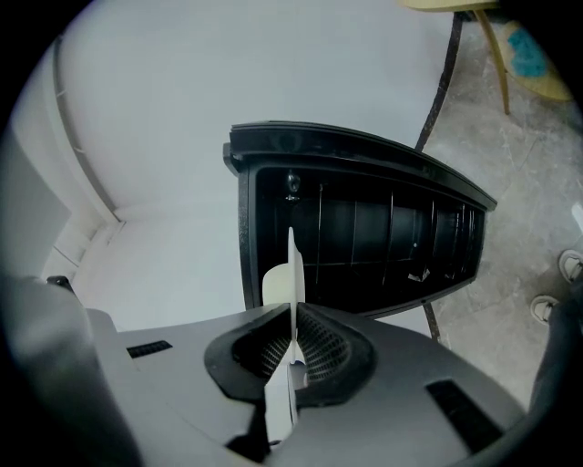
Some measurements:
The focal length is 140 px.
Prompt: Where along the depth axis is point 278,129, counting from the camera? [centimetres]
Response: ~17.9cm

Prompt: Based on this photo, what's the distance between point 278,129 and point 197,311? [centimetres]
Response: ~90.7cm

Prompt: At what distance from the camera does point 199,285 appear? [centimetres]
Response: ~66.1cm

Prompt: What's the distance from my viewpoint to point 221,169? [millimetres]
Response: ~652mm

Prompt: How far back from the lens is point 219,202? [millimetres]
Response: ~678mm

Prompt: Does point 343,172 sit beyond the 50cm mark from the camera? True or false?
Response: false

